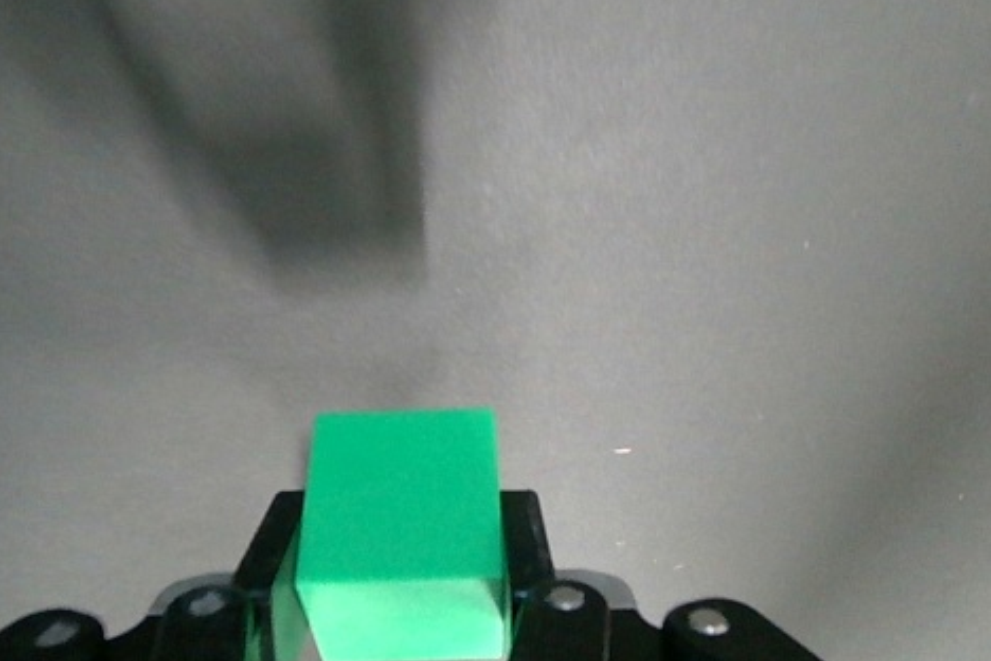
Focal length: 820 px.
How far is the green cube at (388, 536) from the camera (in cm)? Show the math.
Real span ≈ 3.3 cm
Edge pixels: (302, 540), (501, 533)
Apparent span = sqrt((501 - 302)^2 + (540 - 533)^2) = 199 px
Depth = focal length * real span / apparent span = 820 * 3.3 / 199 = 13.6 cm
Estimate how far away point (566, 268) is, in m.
0.203
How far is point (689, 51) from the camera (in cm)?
16.3
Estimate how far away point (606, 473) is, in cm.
27.4
